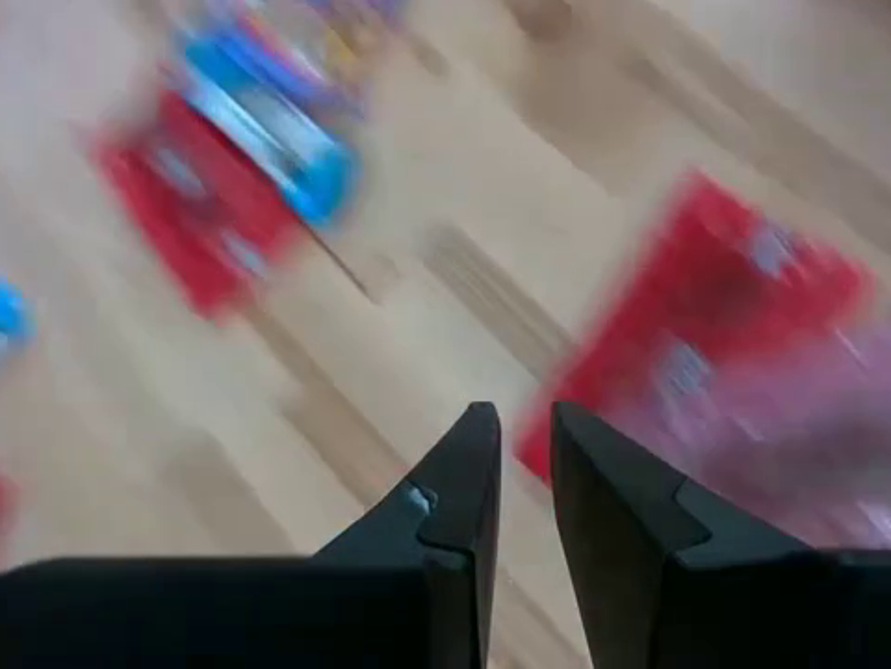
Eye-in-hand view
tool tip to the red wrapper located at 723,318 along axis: 8 centimetres
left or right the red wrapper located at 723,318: right
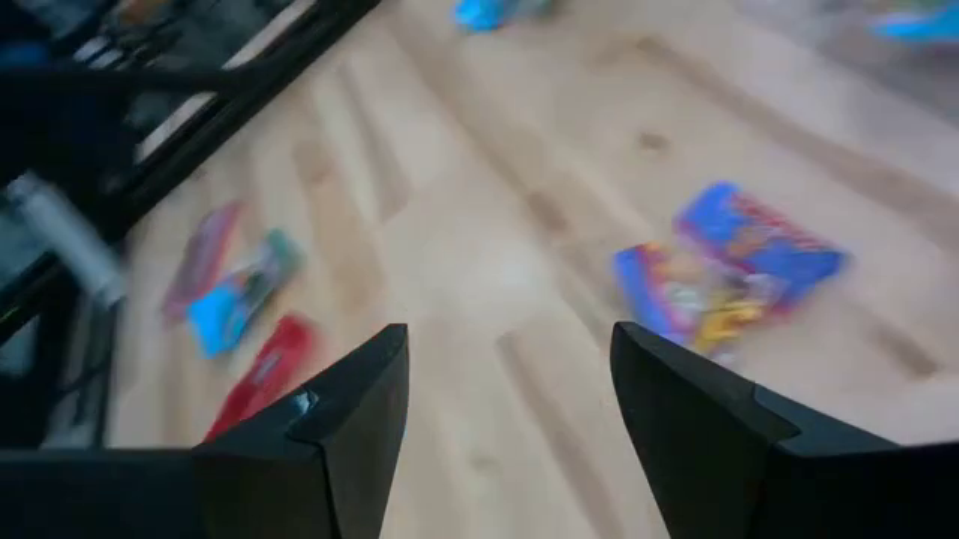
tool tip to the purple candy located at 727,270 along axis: 9 centimetres
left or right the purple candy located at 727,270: right
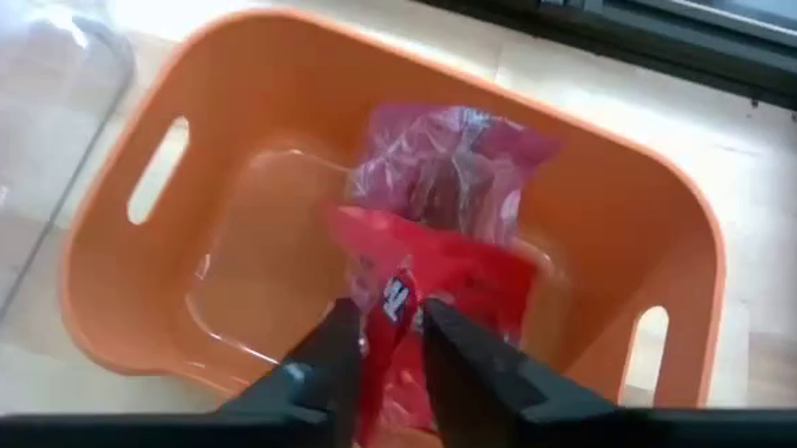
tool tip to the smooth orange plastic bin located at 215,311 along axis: 4 centimetres
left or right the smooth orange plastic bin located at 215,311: left
